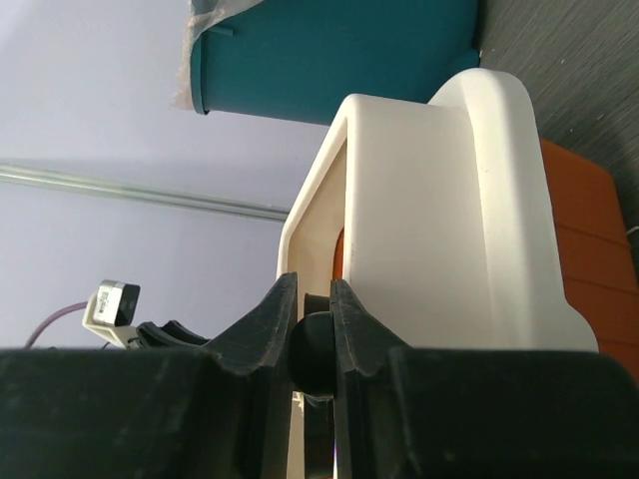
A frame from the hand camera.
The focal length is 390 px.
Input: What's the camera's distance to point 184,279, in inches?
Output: About 34.9 inches.
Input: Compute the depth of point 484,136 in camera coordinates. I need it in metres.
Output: That's 0.173 metres.
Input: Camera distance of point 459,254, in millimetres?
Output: The depth is 161 millimetres.
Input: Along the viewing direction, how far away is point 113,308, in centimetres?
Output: Estimated at 37.0 centimetres.
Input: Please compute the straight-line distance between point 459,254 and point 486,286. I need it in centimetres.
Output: 1.6 centimetres or so.
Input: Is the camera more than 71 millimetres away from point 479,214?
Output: yep
